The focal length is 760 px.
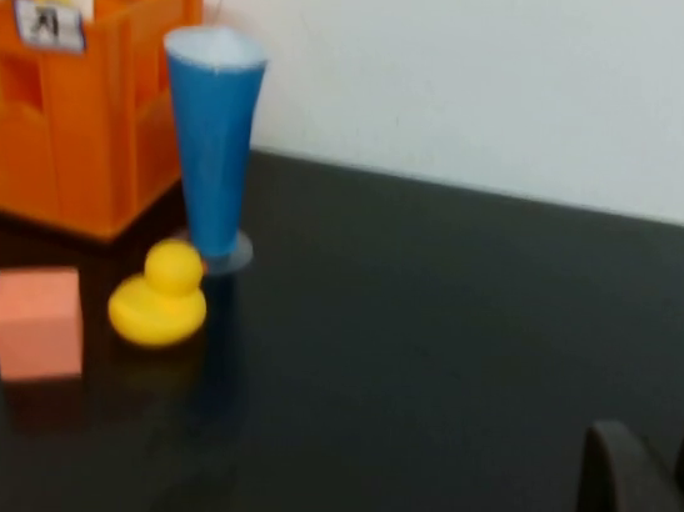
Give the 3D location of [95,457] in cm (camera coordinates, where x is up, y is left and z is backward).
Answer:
(-8.9, 10.8, -33.6)

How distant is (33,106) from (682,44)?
0.420 metres

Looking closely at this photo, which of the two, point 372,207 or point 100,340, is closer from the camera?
point 100,340

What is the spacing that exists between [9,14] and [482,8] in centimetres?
30.1

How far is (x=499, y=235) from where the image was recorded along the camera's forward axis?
1.780 feet

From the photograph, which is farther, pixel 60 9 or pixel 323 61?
pixel 323 61

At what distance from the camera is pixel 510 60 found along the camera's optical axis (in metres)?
0.545

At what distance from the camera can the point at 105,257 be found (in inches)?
17.93

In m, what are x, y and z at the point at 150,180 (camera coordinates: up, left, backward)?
(0.048, 0.120, -0.484)

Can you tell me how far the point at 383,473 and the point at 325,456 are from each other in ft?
0.092

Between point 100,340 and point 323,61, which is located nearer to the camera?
point 100,340

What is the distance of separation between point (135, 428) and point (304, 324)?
0.377 feet

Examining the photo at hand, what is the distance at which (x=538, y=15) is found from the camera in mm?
526

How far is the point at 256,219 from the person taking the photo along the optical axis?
51.3 centimetres

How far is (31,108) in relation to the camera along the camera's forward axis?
425 mm

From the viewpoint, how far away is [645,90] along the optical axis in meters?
0.545

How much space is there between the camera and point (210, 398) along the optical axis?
1.225 feet

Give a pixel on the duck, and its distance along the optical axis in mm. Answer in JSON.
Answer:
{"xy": [159, 296], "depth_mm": 394}
